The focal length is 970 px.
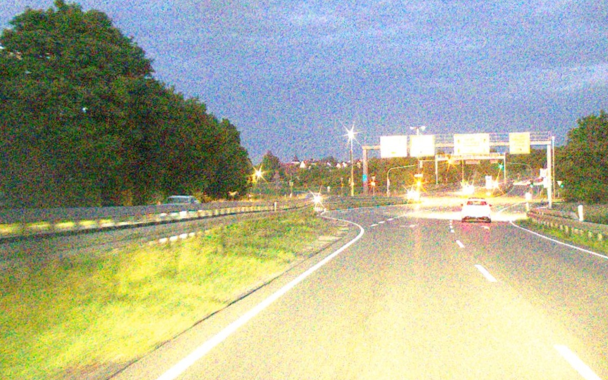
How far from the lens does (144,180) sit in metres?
73.2

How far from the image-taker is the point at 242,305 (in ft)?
44.9

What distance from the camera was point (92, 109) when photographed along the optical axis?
189 ft

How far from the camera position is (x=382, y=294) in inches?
579

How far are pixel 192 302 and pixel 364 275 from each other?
5697 millimetres

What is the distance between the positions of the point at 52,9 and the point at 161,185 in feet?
64.1

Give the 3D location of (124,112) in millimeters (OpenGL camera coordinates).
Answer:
(-10684, 4461, -60036)

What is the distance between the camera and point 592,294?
14.4 meters

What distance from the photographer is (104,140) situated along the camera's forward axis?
58.9 meters

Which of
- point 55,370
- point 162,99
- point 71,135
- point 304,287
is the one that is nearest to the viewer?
point 55,370

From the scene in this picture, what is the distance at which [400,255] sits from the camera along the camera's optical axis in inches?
954

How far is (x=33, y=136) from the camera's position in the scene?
55.0 metres

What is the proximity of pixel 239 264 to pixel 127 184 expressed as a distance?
49721 millimetres

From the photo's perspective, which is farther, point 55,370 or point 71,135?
point 71,135

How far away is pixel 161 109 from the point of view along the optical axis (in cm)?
6723

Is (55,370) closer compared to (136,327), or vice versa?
(55,370)

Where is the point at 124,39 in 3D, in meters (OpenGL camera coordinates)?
(-12.15, 9.83, -68.35)

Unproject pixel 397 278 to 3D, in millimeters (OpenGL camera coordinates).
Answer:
(1702, -1538, -17680)

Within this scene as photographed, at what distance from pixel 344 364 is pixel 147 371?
5.61 ft

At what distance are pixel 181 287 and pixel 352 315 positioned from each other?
3462 millimetres

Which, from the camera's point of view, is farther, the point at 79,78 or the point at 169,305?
the point at 79,78

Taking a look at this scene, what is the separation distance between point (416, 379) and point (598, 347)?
8.06 feet

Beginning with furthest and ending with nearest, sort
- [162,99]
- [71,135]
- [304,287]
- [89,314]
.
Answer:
[162,99] → [71,135] → [304,287] → [89,314]
